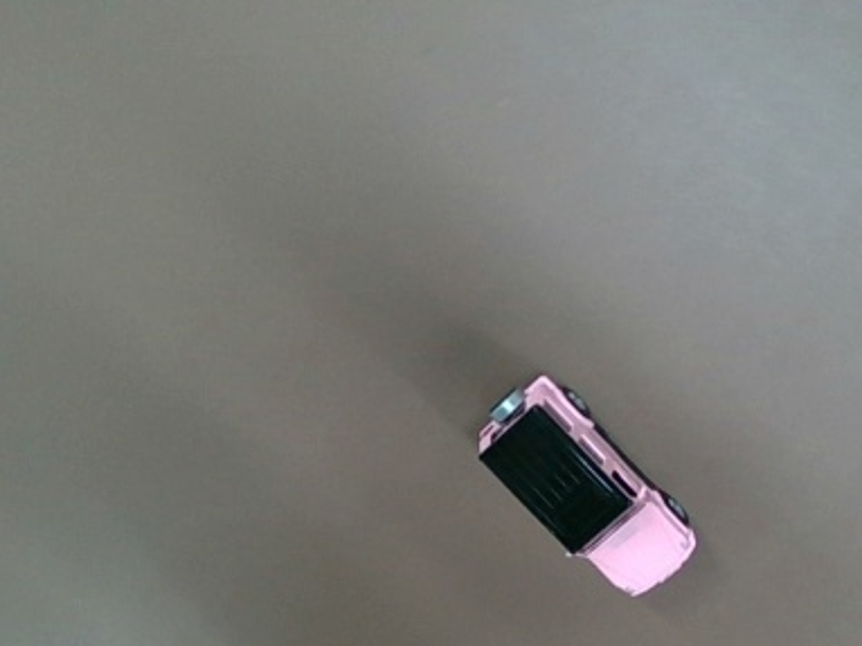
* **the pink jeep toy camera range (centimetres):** 43.1
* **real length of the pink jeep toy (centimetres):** 12.8
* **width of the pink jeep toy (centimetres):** 5.5
